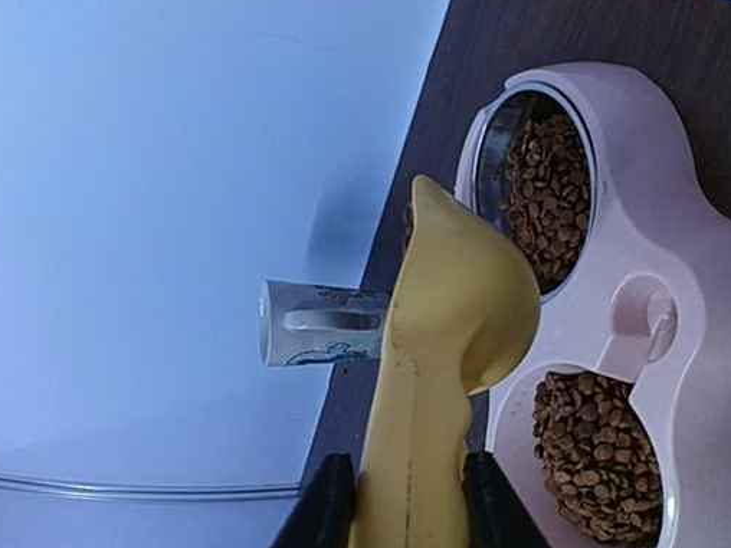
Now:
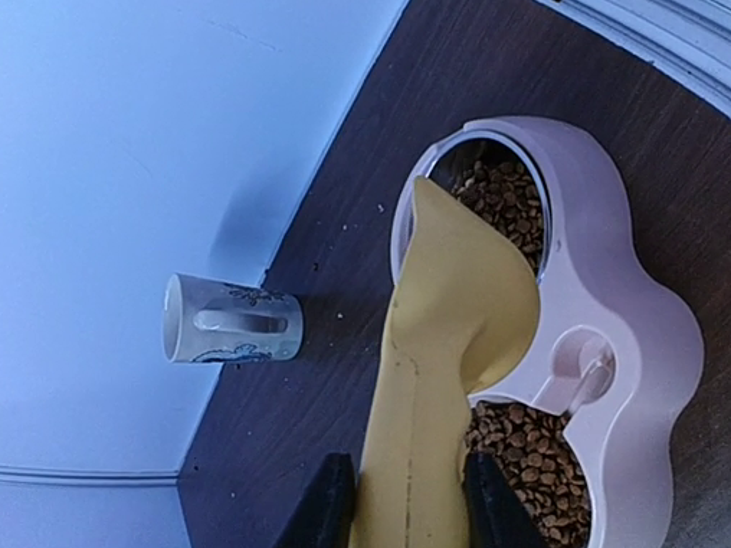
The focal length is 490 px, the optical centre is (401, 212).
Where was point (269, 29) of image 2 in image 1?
[326, 32]
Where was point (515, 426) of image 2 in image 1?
[585, 397]
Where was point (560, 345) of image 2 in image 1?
[619, 300]
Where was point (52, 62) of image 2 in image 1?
[124, 95]
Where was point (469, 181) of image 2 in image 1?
[524, 140]
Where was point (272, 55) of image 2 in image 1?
[334, 57]
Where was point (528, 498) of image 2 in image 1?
[602, 479]
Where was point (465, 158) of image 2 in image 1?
[515, 118]
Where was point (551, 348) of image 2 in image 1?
[609, 304]
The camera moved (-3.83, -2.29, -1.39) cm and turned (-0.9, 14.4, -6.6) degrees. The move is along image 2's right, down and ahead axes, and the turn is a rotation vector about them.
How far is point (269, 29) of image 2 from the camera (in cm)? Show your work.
Match in image 1: (326, 32)
Lens distortion: too large to triangulate
Estimated depth ≈ 45.1 cm
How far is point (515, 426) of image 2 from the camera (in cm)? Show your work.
Match in image 1: (585, 397)
Lens distortion: too large to triangulate
Estimated depth ≈ 23.9 cm
